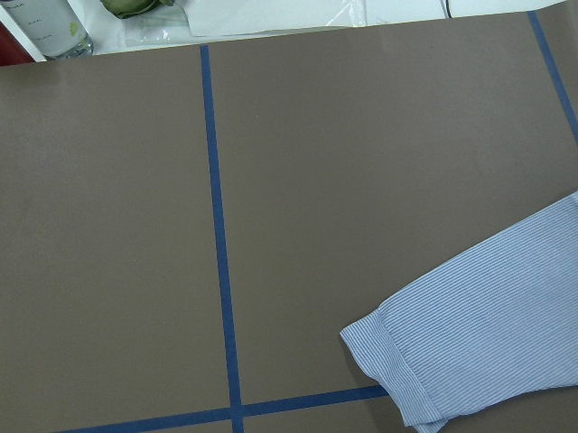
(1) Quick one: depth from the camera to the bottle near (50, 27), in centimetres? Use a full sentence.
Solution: Seen from the camera, the bottle near (50, 27) lies at a depth of 54 cm.
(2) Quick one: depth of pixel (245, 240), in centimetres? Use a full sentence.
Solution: Seen from the camera, pixel (245, 240) lies at a depth of 43 cm.
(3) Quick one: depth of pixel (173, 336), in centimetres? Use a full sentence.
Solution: Seen from the camera, pixel (173, 336) lies at a depth of 40 cm.
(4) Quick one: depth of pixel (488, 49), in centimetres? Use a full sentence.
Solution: Seen from the camera, pixel (488, 49) lies at a depth of 50 cm.
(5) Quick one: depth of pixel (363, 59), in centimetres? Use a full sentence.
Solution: Seen from the camera, pixel (363, 59) lies at a depth of 49 cm.
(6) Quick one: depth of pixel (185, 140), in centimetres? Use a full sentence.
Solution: Seen from the camera, pixel (185, 140) lies at a depth of 46 cm.
